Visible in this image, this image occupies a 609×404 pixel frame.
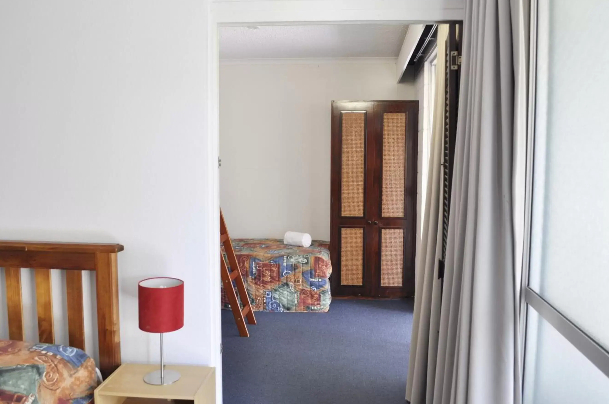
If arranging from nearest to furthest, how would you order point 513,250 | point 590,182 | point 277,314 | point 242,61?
point 590,182 < point 513,250 < point 277,314 < point 242,61

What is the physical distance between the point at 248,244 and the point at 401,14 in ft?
9.87

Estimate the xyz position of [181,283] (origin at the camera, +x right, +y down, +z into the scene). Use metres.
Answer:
(-0.54, 0.36, 1.93)

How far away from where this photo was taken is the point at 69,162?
2.03 m

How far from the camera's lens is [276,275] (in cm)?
400

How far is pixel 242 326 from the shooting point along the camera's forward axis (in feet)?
11.4

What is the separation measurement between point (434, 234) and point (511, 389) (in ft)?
2.96

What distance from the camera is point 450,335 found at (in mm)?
1777

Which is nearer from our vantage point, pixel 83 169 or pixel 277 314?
pixel 83 169

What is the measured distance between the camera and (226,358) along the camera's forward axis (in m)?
3.11

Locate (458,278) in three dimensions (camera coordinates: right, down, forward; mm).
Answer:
(613, 306, 1735)

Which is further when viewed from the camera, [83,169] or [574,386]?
[83,169]

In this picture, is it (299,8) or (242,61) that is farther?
(242,61)

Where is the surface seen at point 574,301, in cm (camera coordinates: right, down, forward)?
(78, 29, 125)

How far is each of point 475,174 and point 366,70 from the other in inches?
129

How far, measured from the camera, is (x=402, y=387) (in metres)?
2.66

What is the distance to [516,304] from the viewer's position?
145 centimetres

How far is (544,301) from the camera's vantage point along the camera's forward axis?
138cm

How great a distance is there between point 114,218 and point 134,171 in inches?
9.6

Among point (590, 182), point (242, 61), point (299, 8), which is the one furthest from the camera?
point (242, 61)

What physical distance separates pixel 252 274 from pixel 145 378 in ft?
7.05

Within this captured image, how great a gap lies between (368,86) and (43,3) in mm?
3217

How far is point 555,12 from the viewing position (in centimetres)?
134
